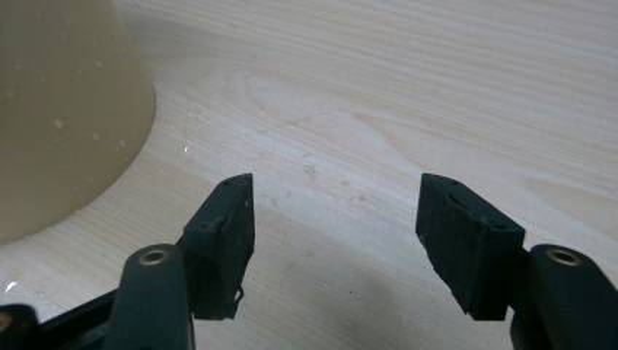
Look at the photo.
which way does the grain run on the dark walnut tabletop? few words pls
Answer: the tabletop is pale wood, not dark
Is the surface at (373, 73) in front of the surface at (544, 178), as seen from the camera?
Answer: no
Need depth of the cream container at (64, 110) from the camera.
Answer: 118 millimeters
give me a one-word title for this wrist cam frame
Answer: Gripper
Which of the surface at (306, 85) and the surface at (356, 323) is at the front, depth-wise?
Answer: the surface at (356, 323)
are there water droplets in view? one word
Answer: Yes
